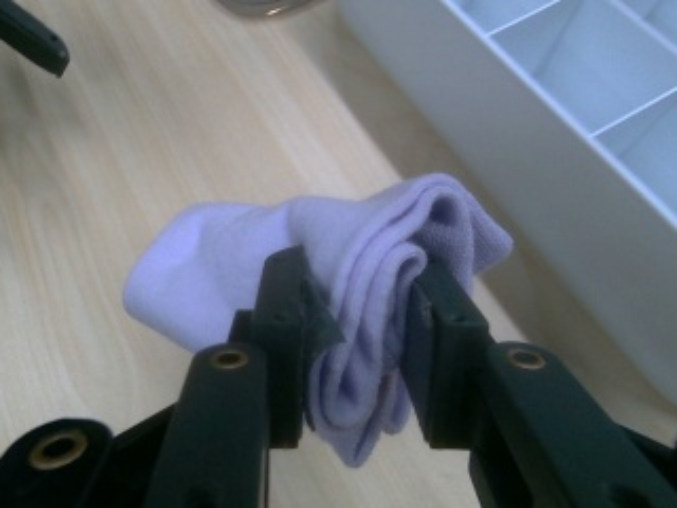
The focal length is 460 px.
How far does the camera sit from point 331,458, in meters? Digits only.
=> 0.192
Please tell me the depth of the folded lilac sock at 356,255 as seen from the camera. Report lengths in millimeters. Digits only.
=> 87
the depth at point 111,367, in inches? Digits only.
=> 8.1
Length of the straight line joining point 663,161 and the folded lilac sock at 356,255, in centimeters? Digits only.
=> 20.5
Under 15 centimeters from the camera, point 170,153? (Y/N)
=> N
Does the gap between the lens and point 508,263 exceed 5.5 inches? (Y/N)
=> Y
